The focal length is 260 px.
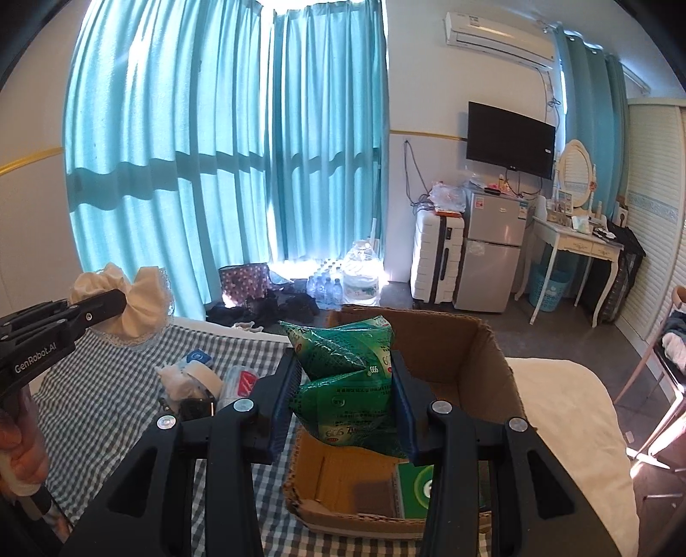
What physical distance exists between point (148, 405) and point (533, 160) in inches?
88.79

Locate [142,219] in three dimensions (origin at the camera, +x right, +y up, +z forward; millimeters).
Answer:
(-846, 292, 861)

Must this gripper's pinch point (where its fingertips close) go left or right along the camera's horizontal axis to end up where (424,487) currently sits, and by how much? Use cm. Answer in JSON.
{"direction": "right", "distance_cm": 8.2}

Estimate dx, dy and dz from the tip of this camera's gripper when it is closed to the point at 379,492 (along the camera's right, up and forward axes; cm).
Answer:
(4.5, -21.9, 12.8)

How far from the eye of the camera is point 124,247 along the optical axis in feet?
2.615

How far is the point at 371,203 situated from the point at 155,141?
1511mm

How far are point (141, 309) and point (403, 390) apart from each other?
0.176 meters

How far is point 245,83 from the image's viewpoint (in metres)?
1.309

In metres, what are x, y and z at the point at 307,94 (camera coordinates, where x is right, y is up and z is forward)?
(-0.264, 1.455, 1.600)

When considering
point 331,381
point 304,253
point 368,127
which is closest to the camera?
point 331,381

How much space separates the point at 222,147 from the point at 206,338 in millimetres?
1345

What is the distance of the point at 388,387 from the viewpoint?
96 mm

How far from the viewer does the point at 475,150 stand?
1439 mm

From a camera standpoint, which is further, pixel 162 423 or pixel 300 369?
pixel 300 369

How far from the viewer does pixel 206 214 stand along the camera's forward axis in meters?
1.359

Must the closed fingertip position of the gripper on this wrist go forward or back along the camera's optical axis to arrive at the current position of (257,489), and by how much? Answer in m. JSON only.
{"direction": "forward", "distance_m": 0.133}

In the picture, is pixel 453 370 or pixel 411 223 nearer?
pixel 453 370

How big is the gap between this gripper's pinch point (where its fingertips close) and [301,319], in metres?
1.501

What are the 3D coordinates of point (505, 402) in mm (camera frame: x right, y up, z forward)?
(189, -133, 245)

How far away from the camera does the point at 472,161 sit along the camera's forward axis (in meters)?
1.531

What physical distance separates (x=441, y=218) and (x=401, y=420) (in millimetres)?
1500

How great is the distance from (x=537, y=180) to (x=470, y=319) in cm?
186.8

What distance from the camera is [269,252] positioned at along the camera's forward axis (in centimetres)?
213.6

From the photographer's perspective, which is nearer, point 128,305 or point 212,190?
point 128,305

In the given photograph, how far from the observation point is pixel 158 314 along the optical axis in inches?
6.21

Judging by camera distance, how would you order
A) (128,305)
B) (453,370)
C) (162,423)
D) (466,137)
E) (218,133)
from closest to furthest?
(162,423), (128,305), (453,370), (218,133), (466,137)

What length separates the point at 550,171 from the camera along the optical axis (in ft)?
4.381
